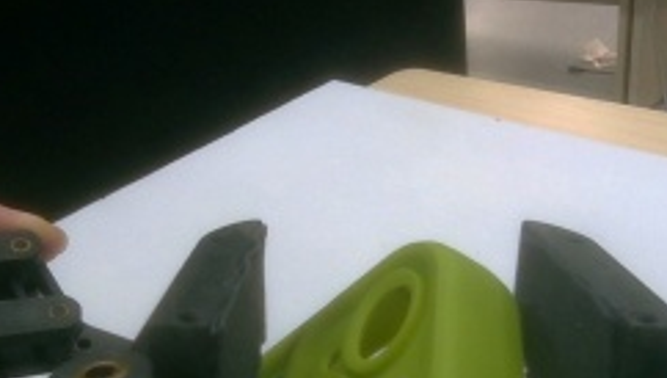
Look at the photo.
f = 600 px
please estimate depth for pixel (387, 26)
Use cm. Digits only.

153.1

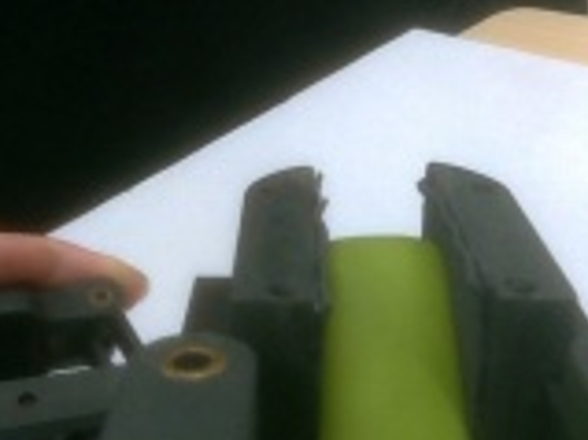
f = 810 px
please estimate depth for pixel (371, 378)
Use cm. Digits only.

8.4

